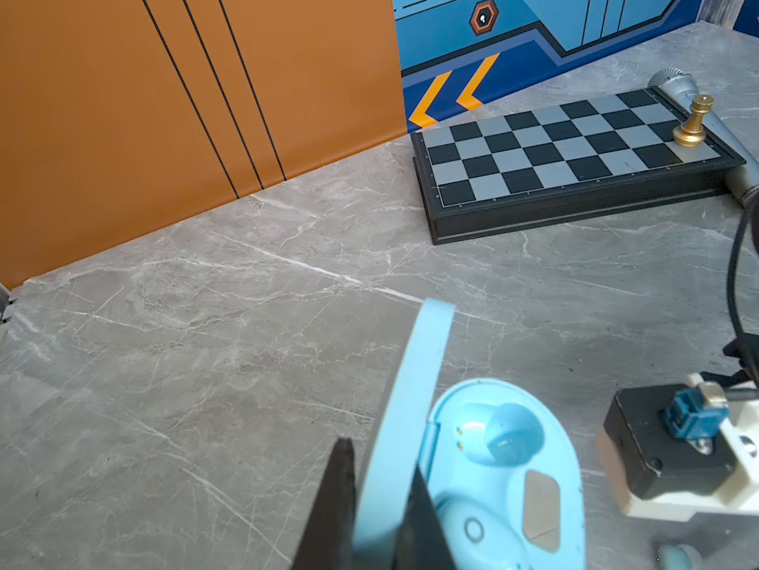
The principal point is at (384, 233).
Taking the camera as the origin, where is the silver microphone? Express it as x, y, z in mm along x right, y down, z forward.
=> (374, -168, 502)
